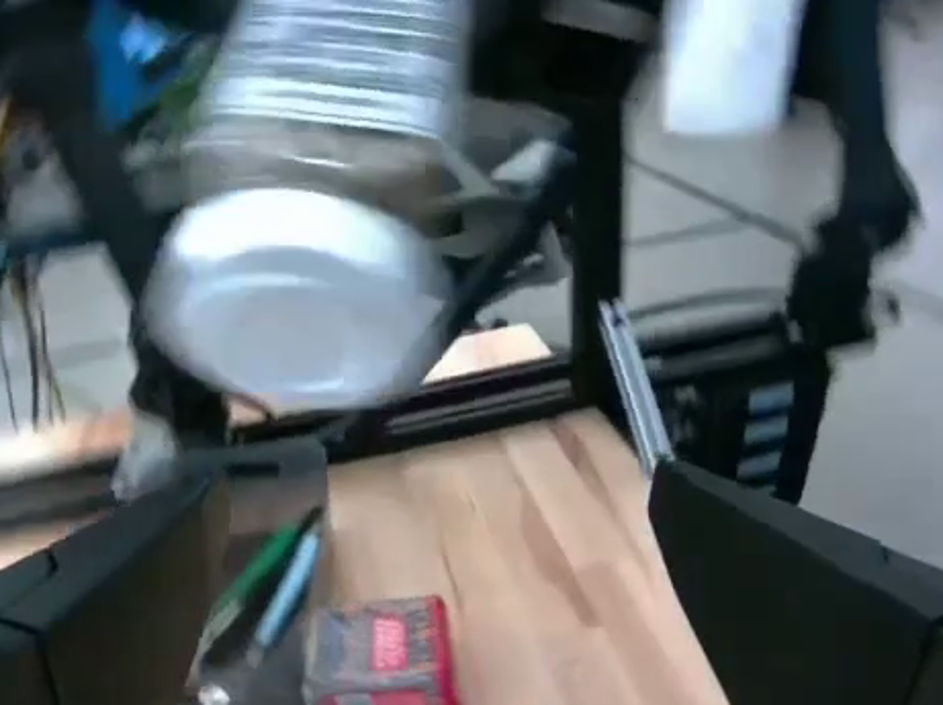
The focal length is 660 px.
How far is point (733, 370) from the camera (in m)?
0.619
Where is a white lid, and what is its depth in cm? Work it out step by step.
Location: (301, 285)
Edge pixels: (161, 257), (421, 338)
Span in the image = sqrt((421 - 161)^2 + (338 - 257)^2) = 272 px
True span: about 4.5 cm
Distance = focal length * true span / span in the image = 660 * 4.5 / 272 = 10.9 cm
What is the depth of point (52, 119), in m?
0.454
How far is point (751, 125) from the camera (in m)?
3.837
